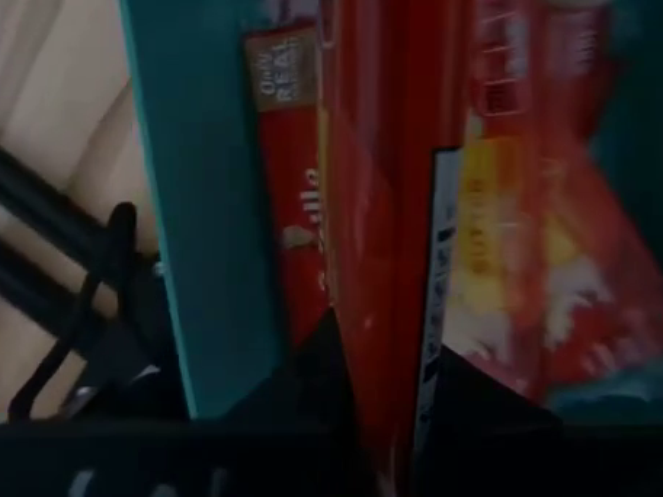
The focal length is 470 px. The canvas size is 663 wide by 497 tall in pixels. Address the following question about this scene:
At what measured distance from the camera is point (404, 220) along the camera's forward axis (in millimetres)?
54

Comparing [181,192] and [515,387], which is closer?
[181,192]

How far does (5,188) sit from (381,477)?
266 millimetres

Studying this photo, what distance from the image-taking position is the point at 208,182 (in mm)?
148

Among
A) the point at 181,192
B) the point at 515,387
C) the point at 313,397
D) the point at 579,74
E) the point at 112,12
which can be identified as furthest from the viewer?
the point at 112,12

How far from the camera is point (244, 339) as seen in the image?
0.168 m

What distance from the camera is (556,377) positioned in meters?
0.177

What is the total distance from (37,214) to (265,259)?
0.152 metres

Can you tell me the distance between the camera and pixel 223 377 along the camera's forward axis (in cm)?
15.6

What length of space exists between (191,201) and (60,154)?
15.9cm

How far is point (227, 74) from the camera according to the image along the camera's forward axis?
0.160 m

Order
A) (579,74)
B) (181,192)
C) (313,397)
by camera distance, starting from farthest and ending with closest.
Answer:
(579,74) > (181,192) > (313,397)

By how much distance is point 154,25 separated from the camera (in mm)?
122

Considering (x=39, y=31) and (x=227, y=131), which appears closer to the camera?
(x=227, y=131)

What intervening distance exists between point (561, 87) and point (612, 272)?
0.220ft

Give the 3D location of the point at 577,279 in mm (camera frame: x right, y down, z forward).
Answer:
(88, 11, 169)

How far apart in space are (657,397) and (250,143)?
17.9 centimetres

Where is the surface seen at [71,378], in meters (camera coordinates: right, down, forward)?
(-0.156, 0.078, 0.277)

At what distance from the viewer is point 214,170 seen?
15.1cm

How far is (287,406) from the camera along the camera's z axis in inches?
2.43

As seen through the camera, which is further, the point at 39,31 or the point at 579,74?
the point at 39,31

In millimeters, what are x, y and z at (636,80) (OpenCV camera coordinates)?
(125, -69, 194)

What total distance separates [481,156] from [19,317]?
0.274 metres
